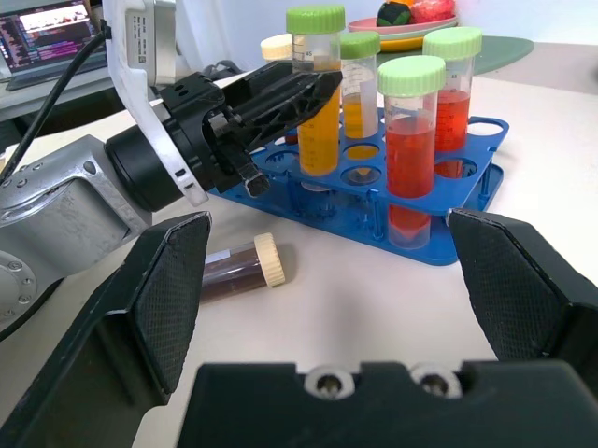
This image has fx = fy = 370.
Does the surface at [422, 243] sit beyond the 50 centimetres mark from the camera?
Nope
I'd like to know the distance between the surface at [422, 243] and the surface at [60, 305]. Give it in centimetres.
I get 22.4 centimetres.
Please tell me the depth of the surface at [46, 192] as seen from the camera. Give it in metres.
Its depth is about 0.168 metres.
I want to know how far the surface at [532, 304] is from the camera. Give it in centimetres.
6.8 centimetres from the camera.
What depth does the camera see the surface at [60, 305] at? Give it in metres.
About 0.227 metres from the camera.
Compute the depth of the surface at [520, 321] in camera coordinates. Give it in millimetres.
Approximately 71 millimetres.
